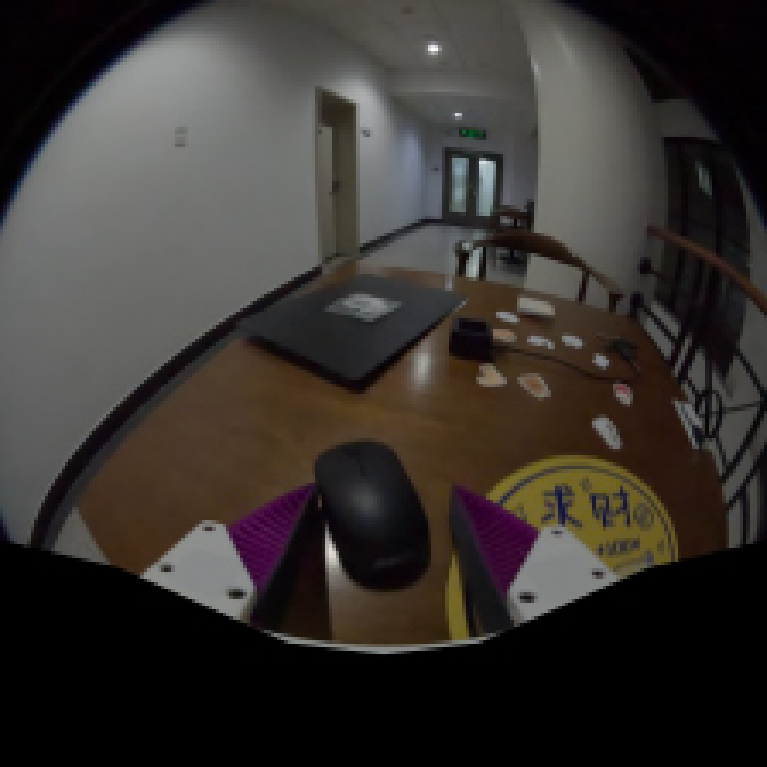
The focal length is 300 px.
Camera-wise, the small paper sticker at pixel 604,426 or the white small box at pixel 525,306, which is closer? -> the small paper sticker
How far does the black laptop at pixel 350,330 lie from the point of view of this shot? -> 383 mm
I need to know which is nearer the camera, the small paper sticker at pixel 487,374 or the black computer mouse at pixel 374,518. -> the black computer mouse
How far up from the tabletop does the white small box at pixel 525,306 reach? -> 20 mm
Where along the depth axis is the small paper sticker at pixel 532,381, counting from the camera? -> 316 mm
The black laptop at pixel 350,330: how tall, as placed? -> 20 mm
